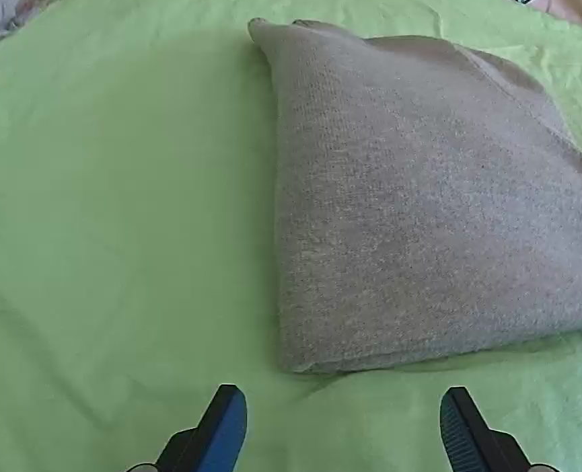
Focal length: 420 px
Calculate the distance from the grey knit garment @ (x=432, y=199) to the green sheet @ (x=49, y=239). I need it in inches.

7.9

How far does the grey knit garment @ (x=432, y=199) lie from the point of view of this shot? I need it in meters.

0.188

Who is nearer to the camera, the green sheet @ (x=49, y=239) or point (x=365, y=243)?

point (x=365, y=243)

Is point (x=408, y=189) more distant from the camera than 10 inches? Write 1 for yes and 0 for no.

0

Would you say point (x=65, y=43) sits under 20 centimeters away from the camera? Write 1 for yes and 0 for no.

0

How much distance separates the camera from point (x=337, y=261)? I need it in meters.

0.171

